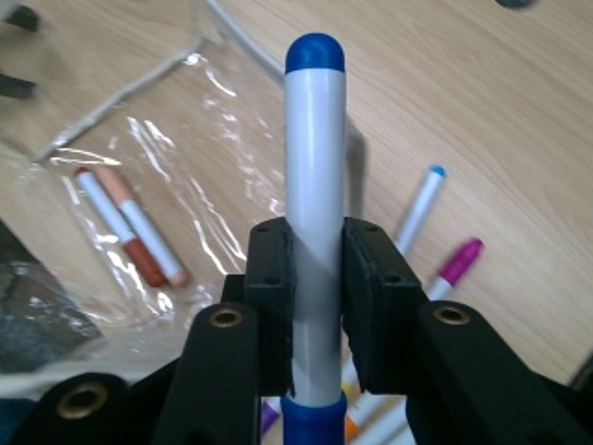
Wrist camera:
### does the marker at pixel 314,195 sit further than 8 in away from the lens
no

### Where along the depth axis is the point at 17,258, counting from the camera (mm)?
405 mm

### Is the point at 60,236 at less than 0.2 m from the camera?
no

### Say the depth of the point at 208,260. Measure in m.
0.347 m

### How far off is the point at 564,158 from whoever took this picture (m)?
0.371 m

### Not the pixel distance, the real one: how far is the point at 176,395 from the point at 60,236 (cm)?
36.0 cm

